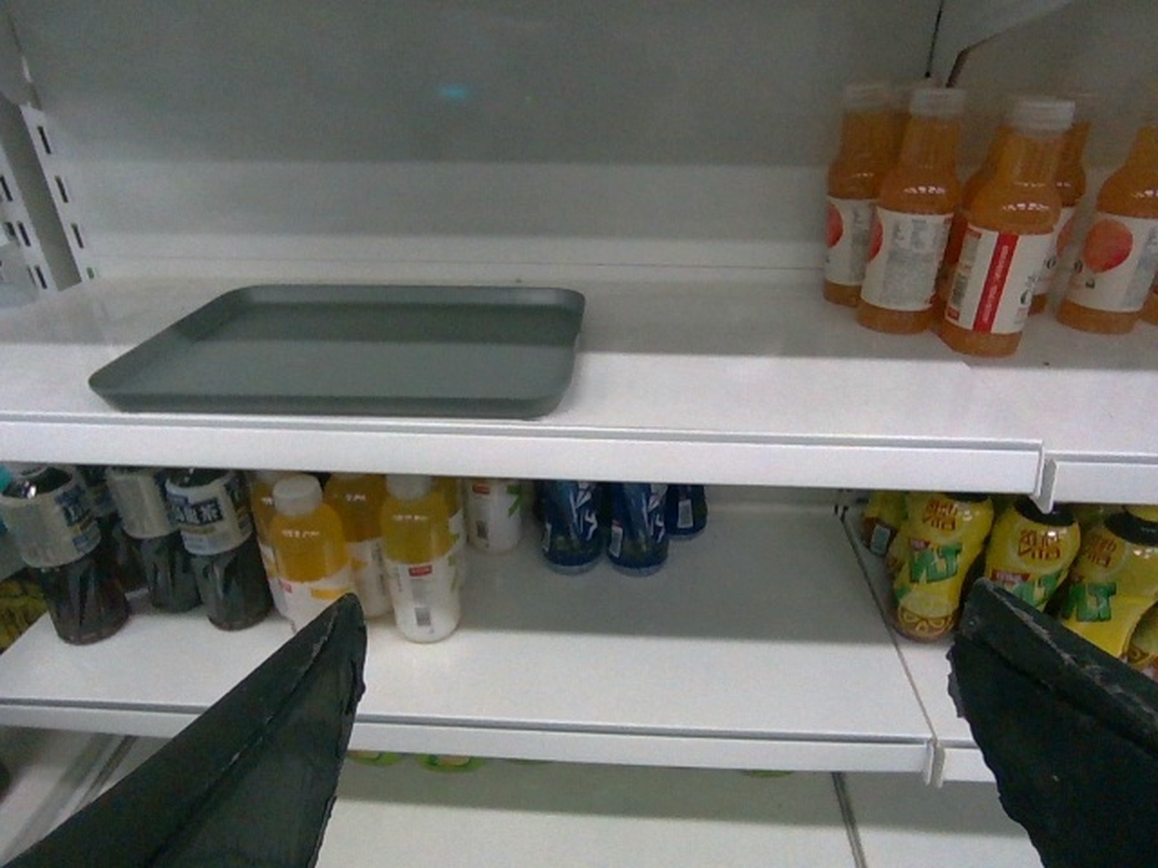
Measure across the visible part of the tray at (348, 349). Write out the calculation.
Real size: about 34.5 cm
Opposite edges: (138, 347), (573, 353)
Size in the image = sqrt((573 - 138)^2 + (353 - 347)^2) = 435 px
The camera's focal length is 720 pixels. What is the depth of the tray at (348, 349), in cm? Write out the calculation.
Distance from the camera = focal length * real size / size in the image = 720 * 34.5 / 435 = 57.1 cm
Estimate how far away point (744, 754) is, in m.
0.623
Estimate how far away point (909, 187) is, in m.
0.588
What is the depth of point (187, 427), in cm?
49.3
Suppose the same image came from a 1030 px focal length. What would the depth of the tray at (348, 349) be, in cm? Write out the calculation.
Distance from the camera = focal length * real size / size in the image = 1030 * 34.5 / 435 = 81.7 cm
